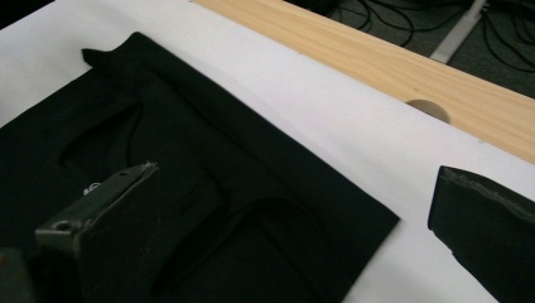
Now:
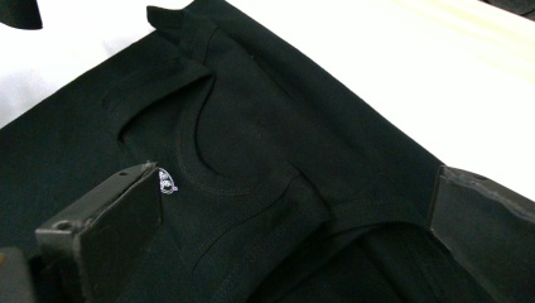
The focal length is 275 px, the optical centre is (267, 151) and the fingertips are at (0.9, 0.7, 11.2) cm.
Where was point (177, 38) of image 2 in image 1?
[109, 74]
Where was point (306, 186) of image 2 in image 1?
[209, 182]
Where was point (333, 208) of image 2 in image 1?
[230, 197]
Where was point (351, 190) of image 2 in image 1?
[242, 181]
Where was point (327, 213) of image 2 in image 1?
[222, 200]
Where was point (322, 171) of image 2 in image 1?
[224, 170]
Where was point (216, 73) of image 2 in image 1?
[142, 102]
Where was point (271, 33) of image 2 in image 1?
[188, 66]
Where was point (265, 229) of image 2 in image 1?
[175, 216]
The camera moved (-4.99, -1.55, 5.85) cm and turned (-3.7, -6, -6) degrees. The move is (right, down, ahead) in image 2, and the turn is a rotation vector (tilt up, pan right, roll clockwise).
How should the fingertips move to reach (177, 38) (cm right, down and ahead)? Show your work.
Same point in image 1: (109, 74)
Lens distortion: small
Without the rotation = (109, 74) rotated by (3.7, 6, 6) degrees = (152, 45)
Shift in x = 152 − 177 = -25 px
Pixels from centre = 152 − 267 = -115 px
Depth = (focal length × move right − pixels from centre × move ahead) / shift = (275 × (-4.99) − (-115) × 5.85) / (-25) = (-1372.25 − (-672.75)) / (-25) = -699.5 / (-25) = 28.0 cm
Right of the camera = (x − centre x) × depth / focal length = (177 − 267) × 28.0 / 275 = -9.2 cm
Down from the camera = (y − centre y) × depth / focal length = (38 − 151) × 28.0 / 275 = -11.5 cm
From the fingertips = (right, down, depth) − fingertips = (-9.2, -11.5, 28.0) − (0.9, 0.7, 11.2) = (-10.1, -12.2, 16.8) cm
If I closed now, would that point be between the fingertips? no
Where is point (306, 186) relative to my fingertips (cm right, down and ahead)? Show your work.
Same point in image 1: (209, 182)
Lens distortion: small
Without the rotation = (209, 182) rotated by (3.7, 6, 6) degrees = (237, 159)
Shift in x = 237 − 306 = -69 px
Pixels from centre = 237 − 267 = -30 px
Depth = (focal length × move right − pixels from centre × move ahead) / shift = (275 × (-4.99) − (-30) × 5.85) / (-69) = (-1372.25 − (-175.5)) / (-69) = -1196.75 / (-69) = 17.3 cm
Right of the camera = (x − centre x) × depth / focal length = (306 − 267) × 17.3 / 275 = 2.5 cm
Down from the camera = (y − centre y) × depth / focal length = (186 − 151) × 17.3 / 275 = 2.2 cm
From the fingertips = (right, down, depth) − fingertips = (2.5, 2.2, 17.3) − (0.9, 0.7, 11.2) = (1.6, 1.5, 6.1) cm
If I closed now, would that point be between the fingertips? no
